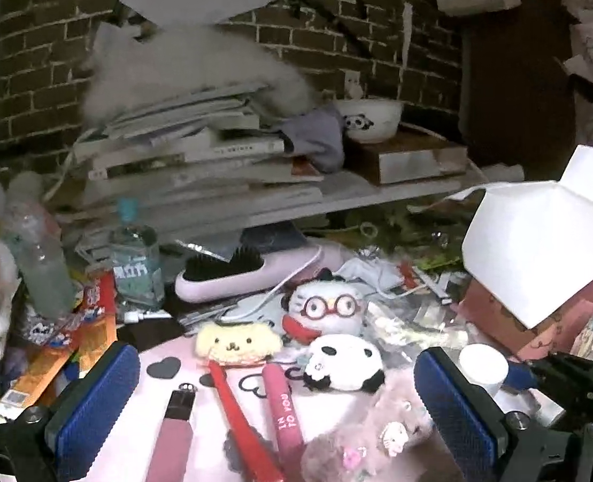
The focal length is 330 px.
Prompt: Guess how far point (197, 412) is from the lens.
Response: Estimated at 20.1 centimeters.

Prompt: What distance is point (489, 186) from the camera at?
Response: Point (489, 186) sits about 27.7 centimeters away.

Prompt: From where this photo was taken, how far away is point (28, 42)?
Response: The camera is 41.8 centimeters from point (28, 42).

